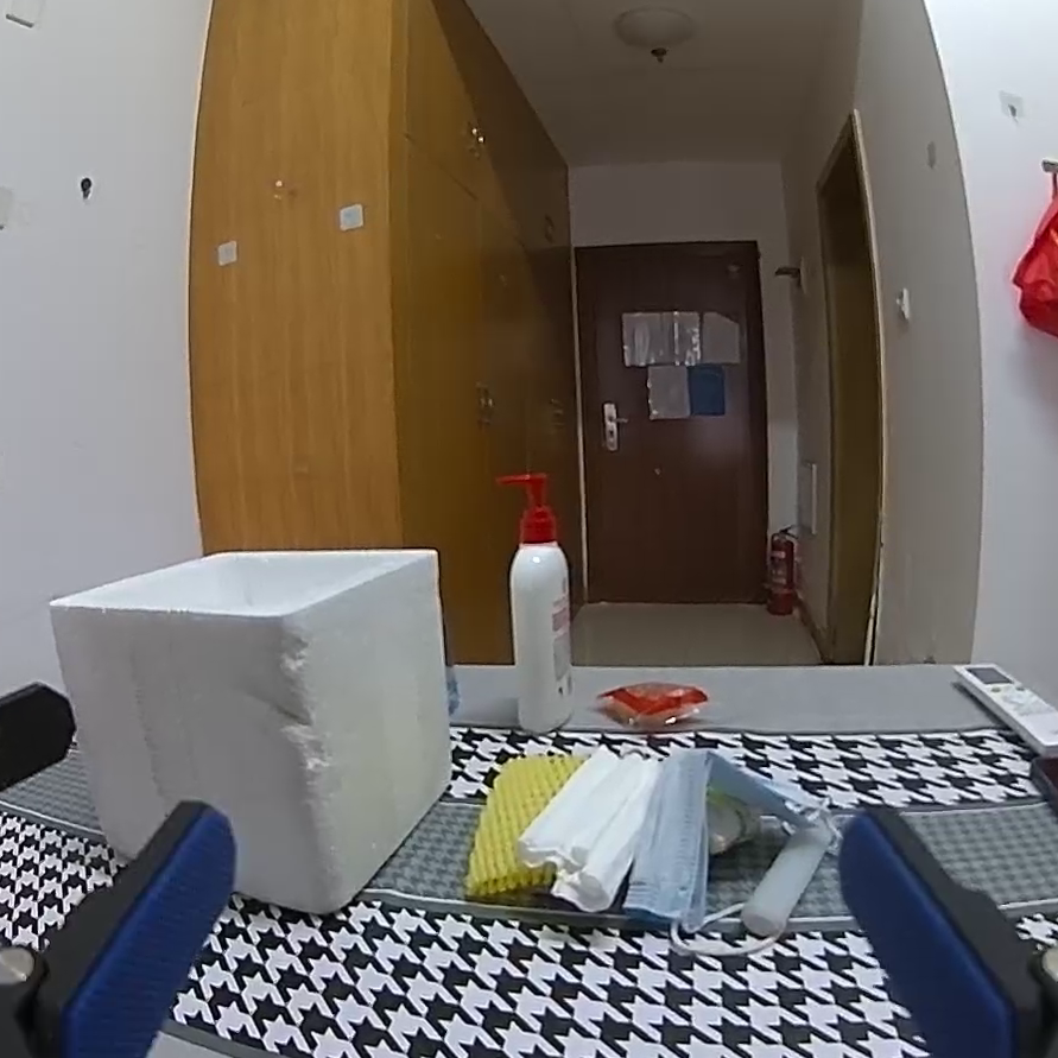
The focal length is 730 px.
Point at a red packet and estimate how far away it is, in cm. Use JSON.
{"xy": [652, 704], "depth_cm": 55.7}
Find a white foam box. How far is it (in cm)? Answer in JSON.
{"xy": [261, 729], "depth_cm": 31.5}
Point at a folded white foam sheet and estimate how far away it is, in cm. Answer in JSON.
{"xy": [594, 830], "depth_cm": 34.6}
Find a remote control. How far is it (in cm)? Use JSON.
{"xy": [1015, 704], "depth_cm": 49.1}
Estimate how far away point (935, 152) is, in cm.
123.0
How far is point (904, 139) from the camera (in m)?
1.409
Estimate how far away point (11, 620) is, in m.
1.161
